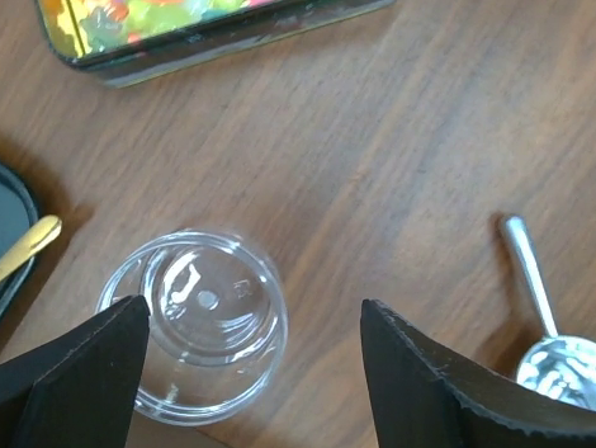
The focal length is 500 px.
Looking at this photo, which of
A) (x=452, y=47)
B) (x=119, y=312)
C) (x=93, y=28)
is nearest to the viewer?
(x=119, y=312)

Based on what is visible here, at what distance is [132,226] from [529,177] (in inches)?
8.50

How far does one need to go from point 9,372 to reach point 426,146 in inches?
8.95

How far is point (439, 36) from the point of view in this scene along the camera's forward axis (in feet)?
0.86

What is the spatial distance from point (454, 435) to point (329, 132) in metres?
0.21

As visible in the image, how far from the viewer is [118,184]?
0.856 ft

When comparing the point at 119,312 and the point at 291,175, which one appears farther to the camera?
the point at 291,175

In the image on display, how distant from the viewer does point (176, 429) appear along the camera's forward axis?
0.27m

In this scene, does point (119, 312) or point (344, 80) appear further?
point (344, 80)

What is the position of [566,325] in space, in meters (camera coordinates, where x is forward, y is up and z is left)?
(0.279, -0.057, -0.150)

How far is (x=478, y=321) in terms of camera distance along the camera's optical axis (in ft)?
0.91

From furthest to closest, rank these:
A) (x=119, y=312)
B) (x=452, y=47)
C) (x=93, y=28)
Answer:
(x=452, y=47), (x=93, y=28), (x=119, y=312)

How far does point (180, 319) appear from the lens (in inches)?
10.60

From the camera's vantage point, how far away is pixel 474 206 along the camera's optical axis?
0.887ft

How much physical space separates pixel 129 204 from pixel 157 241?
0.083 ft

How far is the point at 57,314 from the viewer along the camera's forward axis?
26.6cm

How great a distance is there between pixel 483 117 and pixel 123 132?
0.19 metres

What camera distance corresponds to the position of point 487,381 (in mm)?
86

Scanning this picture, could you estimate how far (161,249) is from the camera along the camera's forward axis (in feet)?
0.87

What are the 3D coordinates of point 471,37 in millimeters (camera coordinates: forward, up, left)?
(262, 98, -91)

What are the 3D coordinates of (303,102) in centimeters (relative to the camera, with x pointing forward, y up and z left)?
(26.1, 6.4, -0.3)

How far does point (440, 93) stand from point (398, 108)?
0.02 metres
